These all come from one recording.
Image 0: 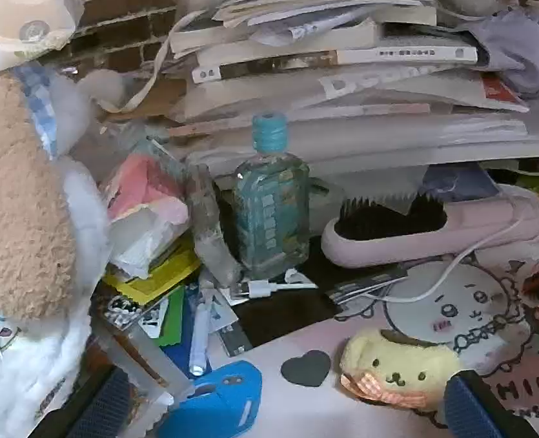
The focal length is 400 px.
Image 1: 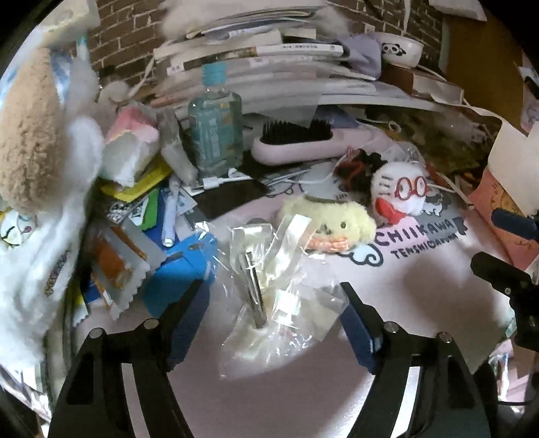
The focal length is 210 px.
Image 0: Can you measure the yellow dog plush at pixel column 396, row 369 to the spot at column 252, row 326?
roughly 9.7 cm
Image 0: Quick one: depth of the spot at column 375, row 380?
I'd say 18.6 cm.
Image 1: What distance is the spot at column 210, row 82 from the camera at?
The depth is 13.7 cm.
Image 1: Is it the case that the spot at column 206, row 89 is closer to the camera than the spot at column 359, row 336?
nope
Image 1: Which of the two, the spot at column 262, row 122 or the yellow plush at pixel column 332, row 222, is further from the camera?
The spot at column 262, row 122 is farther.
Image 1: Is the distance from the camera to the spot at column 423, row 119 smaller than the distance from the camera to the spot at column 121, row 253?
nope
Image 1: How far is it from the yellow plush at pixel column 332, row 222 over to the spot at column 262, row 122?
Around 14.5 cm, point to point.
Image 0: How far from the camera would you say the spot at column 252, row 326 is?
The camera is 24.4 cm from the spot at column 252, row 326.
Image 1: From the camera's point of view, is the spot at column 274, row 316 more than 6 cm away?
yep
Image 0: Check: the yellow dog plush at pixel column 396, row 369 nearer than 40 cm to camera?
yep
